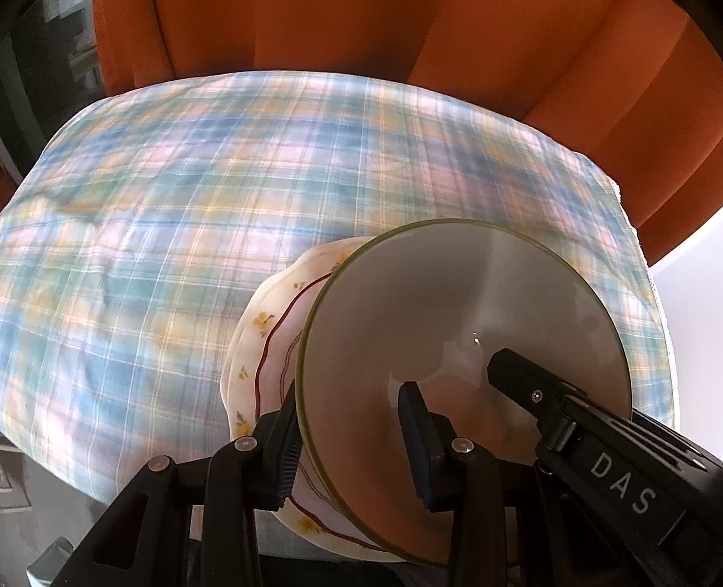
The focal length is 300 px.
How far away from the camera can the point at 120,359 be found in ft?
0.55

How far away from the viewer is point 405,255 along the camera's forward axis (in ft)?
0.39

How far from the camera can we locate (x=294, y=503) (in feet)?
0.38

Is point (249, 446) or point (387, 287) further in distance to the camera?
point (387, 287)

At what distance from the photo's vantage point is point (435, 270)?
0.409 feet

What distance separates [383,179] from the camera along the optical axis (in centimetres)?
29.3

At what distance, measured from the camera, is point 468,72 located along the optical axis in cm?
36.6

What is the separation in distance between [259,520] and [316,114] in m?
0.42

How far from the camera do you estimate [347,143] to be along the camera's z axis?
0.31 metres

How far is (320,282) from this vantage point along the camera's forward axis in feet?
0.57

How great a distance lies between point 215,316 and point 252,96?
13.30 inches

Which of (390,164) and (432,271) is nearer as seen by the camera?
(432,271)

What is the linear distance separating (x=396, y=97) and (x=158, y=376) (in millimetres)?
467

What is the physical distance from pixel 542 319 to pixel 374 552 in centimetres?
14.8

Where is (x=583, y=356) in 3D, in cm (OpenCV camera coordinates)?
(9.9, 2.6, 10.3)

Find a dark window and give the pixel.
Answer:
[22, 94]

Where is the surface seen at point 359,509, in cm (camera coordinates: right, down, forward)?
(0.0, 6.0, 6.7)

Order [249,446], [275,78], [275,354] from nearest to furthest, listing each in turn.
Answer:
[249,446], [275,354], [275,78]
